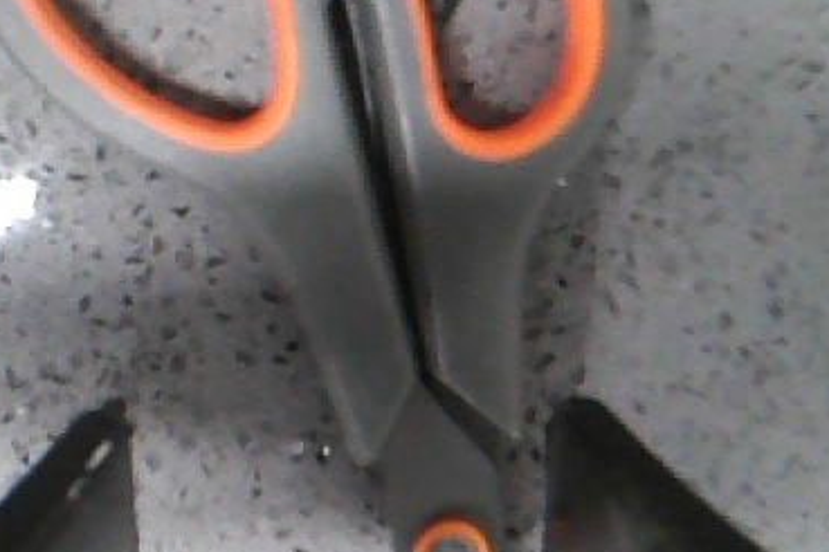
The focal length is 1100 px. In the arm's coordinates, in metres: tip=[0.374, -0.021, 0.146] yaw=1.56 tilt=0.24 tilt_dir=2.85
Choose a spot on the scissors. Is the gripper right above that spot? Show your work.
Scissors: at (392, 207)
Going straight down, the gripper lands at: (331, 398)
Offset right in the image ≈ 0.009 m
Offset up in the image ≈ 0.025 m
Image right, in the arm's axes = (cos(yaw), sin(yaw)) = (cos(1.56), sin(1.56)) = (0.011, 1.000)
Image up, in the arm's axes = (-sin(yaw), cos(yaw)) = (-1.000, 0.011)
Move = offset right · image right + offset up · image up = 0.009 · (0.011, 1.000) + 0.025 · (-1.000, 0.011) = (-0.025, 0.009) m
New position = tip + move = (0.374, -0.021) + (-0.025, 0.009) = (0.349, -0.012) m
Length of the move = √((-0.025)² + 0.009²) = 0.027 m
Lined up (within 0.02 m)? 0.027 ≥ 0.02, so no
